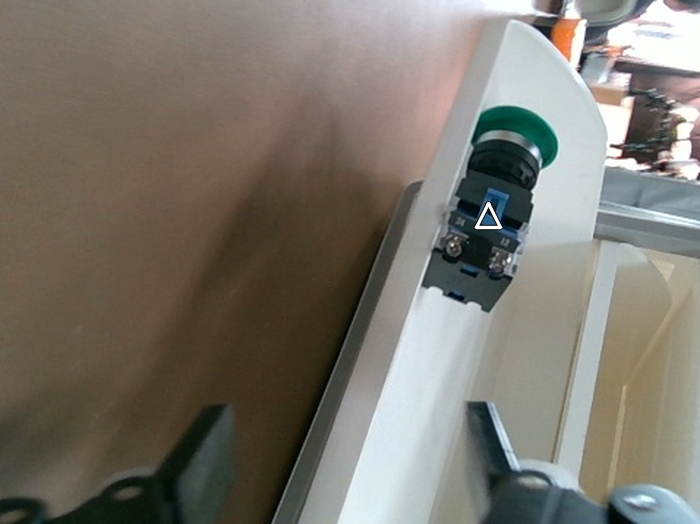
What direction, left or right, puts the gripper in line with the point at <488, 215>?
right
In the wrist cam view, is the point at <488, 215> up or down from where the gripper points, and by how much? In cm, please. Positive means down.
-5.3
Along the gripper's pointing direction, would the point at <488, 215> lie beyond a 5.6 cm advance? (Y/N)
Y.
